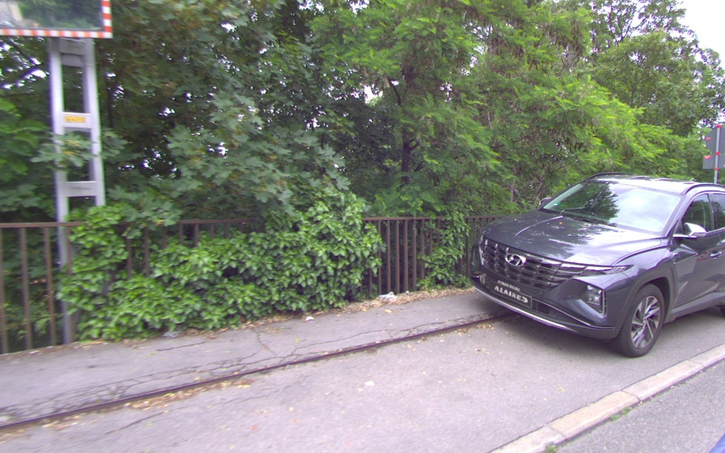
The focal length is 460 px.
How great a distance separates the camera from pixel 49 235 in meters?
3.75

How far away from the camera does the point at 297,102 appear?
8.21 metres

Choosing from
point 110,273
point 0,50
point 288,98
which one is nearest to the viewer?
point 110,273

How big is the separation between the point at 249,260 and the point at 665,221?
4.49 m

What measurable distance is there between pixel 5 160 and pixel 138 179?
1068 mm

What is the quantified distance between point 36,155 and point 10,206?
897 millimetres

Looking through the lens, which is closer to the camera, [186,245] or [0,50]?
[186,245]

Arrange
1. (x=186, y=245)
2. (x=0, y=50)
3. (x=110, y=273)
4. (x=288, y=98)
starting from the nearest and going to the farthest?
(x=110, y=273) → (x=186, y=245) → (x=0, y=50) → (x=288, y=98)

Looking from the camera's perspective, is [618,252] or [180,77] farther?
[180,77]

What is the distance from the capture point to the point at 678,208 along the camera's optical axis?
4.64 meters

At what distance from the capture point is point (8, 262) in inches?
168

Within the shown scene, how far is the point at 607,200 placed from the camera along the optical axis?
627 centimetres

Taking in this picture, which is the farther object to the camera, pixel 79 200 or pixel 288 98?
pixel 288 98

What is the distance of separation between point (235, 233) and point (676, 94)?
646 inches

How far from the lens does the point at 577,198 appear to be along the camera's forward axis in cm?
641

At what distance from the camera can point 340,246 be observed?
15.9 ft

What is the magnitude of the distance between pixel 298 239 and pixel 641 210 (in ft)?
17.5

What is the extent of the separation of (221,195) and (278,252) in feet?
2.78

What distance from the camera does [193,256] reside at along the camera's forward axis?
4.00 meters

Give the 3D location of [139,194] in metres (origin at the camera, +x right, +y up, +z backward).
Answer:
(-2.02, 0.28, -4.21)

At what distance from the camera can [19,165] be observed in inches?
163

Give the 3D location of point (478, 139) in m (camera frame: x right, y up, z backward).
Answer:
(1.61, 1.17, -6.25)

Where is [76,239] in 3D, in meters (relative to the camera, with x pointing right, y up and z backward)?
(-2.34, -0.10, -3.83)
